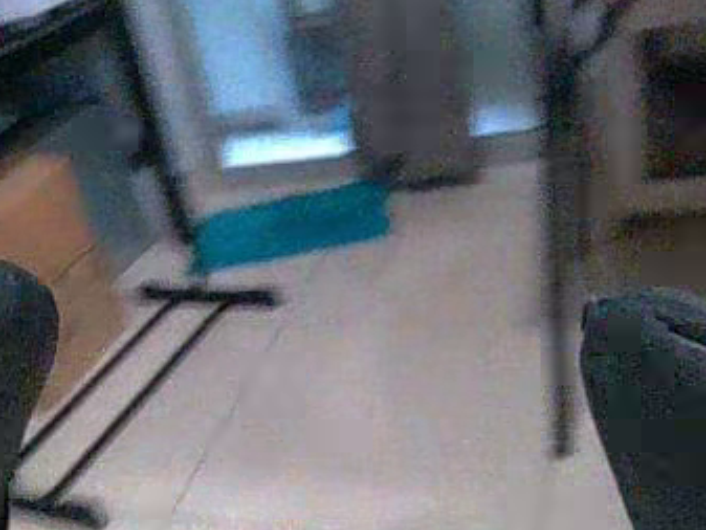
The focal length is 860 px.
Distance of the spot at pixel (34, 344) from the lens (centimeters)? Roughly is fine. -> 10 centimeters
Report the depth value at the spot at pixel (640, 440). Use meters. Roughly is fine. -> 0.09 meters
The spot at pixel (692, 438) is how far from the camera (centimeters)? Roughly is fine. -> 8 centimeters
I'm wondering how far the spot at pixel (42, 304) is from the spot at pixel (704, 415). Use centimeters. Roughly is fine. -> 7 centimeters
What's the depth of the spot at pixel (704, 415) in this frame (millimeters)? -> 81 millimeters
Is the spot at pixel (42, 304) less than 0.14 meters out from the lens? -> yes
